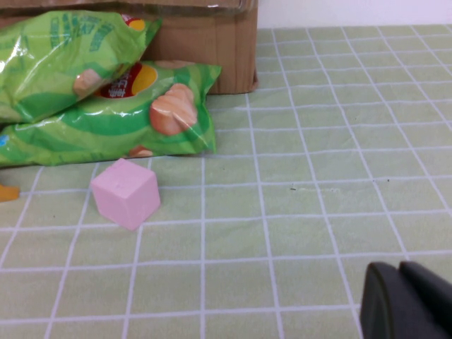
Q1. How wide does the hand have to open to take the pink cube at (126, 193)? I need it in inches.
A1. Best guess: 2.1 in.

